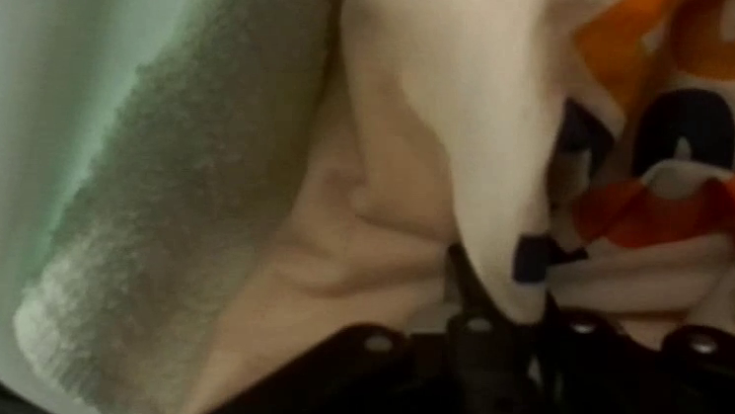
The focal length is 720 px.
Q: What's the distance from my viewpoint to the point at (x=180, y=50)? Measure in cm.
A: It's about 14.0 cm away.
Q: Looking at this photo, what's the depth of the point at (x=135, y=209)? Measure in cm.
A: Roughly 13.9 cm.
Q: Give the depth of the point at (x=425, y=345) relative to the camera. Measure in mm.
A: Close to 129 mm.
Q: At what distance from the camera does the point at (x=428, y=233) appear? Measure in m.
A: It's 0.162 m away.
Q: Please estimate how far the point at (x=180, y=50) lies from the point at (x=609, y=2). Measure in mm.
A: About 83 mm apart.
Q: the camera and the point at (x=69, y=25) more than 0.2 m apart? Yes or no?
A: No.
